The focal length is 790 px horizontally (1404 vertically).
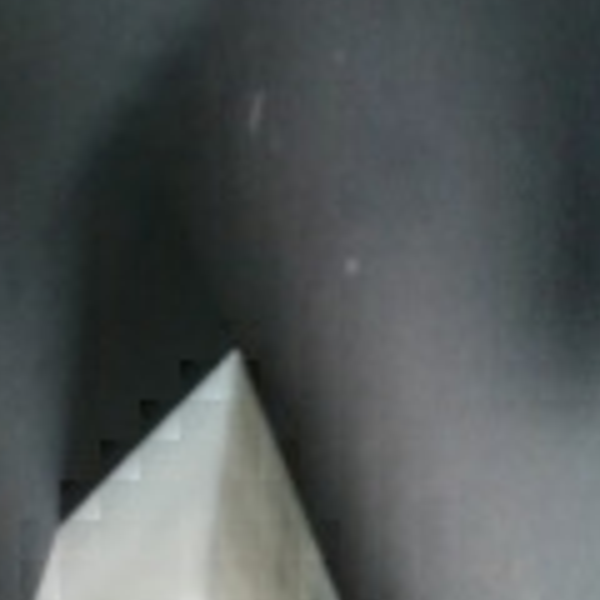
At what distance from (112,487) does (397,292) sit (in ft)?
0.14

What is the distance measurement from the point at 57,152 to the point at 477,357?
0.173 feet

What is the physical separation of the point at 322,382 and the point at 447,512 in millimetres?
19

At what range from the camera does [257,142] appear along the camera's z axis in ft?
0.30

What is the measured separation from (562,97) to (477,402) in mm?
23

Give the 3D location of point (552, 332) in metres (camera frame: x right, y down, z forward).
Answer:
(0.030, 0.002, 0.097)

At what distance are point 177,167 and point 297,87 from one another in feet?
0.05

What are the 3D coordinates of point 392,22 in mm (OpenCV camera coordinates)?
(10, -17, 89)

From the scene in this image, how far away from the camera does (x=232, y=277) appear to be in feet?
0.32

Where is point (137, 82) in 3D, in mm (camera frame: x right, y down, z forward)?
(-19, -14, 91)

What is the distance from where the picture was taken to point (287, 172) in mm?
93

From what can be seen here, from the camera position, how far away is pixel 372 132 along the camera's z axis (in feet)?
0.30

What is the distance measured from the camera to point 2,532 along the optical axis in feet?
0.34

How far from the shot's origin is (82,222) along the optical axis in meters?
0.10

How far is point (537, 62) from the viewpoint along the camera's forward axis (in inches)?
3.55

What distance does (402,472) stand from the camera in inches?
4.00

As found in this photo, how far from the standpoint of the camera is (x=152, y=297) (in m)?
0.10
